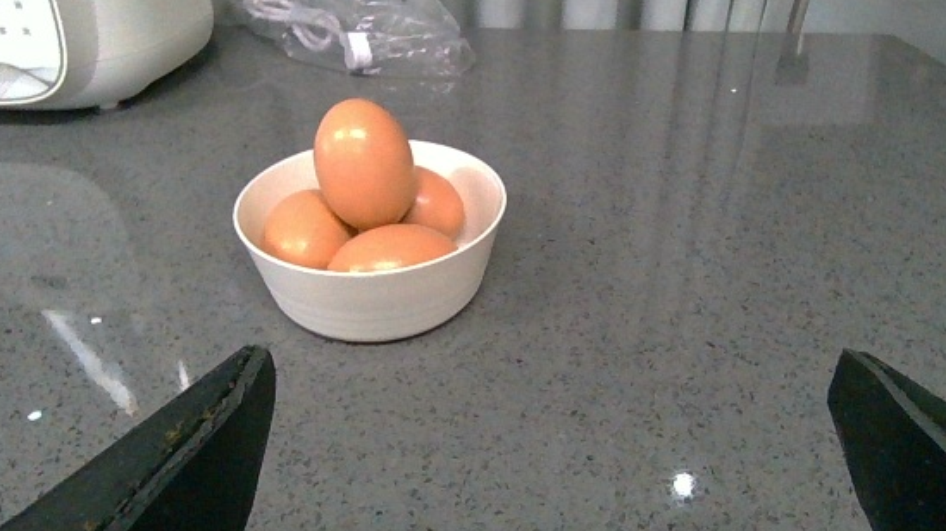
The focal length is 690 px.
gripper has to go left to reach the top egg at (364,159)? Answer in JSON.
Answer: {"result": true}
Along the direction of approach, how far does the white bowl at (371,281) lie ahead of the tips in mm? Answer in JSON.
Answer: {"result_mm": 137}
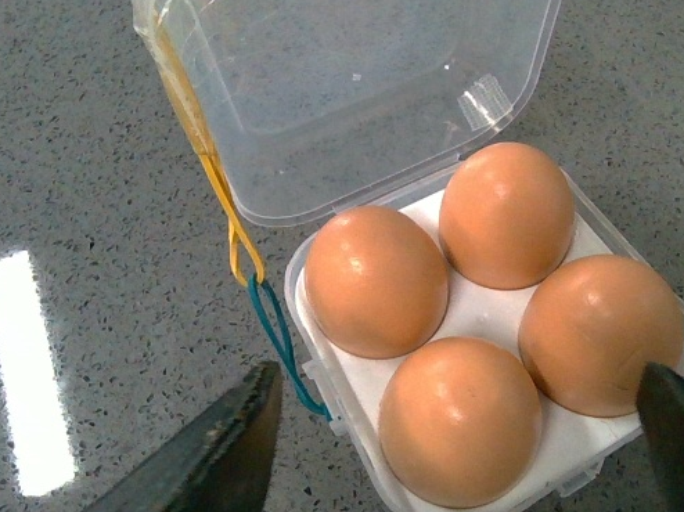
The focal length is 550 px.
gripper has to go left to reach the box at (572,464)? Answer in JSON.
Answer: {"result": false}
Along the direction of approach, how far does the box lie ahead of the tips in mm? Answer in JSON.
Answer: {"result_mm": 20}
